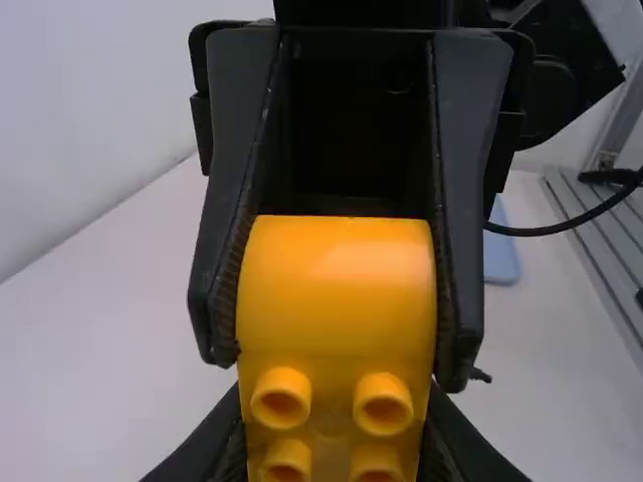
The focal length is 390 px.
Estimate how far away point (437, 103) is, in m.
0.080
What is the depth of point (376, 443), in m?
0.071
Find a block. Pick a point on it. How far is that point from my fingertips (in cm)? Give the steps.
Where the fingertips would meet: at (332, 387), depth ≈ 9.5 cm
Block: at (336, 276), depth ≈ 6.4 cm
Ahead = object depth - fingertip depth = 6.4 - 9.5 = -3.1 cm
Right of the fingertips ≈ 0.0 cm
Down from the fingertips ≈ -2.9 cm
Straight-line distance = √(ahead² + right² + down²) = √((-3.1)² + 0.0² + (-2.9)²) = 4.2 cm
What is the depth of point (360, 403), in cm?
6.3
